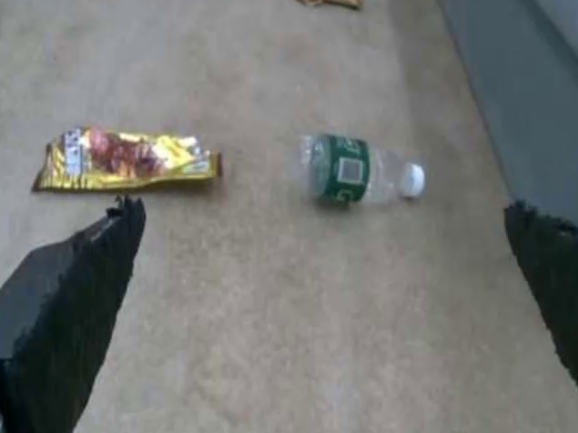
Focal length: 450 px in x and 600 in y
The surface at column 258, row 129 and the surface at column 24, row 198 sit about 294 millimeters from each other.
The depth at the surface at column 506, row 300 is 508 millimeters.
The camera is separated from the surface at column 24, row 198 by 473 millimeters.
The distance between the lens and the surface at column 512, row 175 is 626 millimeters.
